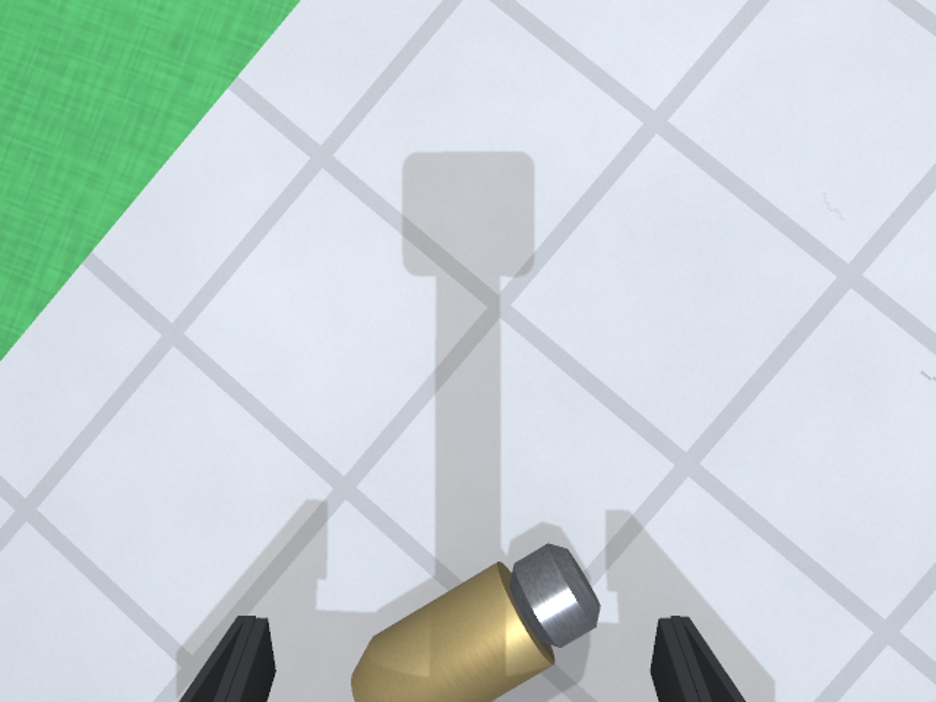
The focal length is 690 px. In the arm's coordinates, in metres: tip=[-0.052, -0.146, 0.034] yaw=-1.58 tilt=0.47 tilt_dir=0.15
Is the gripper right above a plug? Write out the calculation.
Plug: pixel (481, 633)
Where the gripper would land: (474, 591)
Offset right in the image ≈ 0.002 m
Offset up in the image ≈ -0.006 m
Image right, in the arm's axes = (cos(yaw), sin(yaw)) = (cos(-1.58), sin(-1.58)) = (-0.009, -1.000)
Image up, in the arm's axes = (-sin(yaw), cos(yaw)) = (1.000, -0.009)
Move = offset right · image right + offset up · image up = 0.002 · (-0.009, -1.000) + (-0.006) · (1.000, -0.009) = (-0.006, -0.002) m
New position = tip + move = (-0.052, -0.146) + (-0.006, -0.002) = (-0.058, -0.148) m
Distance to move = √((-0.006)² + (-0.002)²) = 0.006 m
Lined up (within 0.02 m)? 0.006 < 0.02, so yes
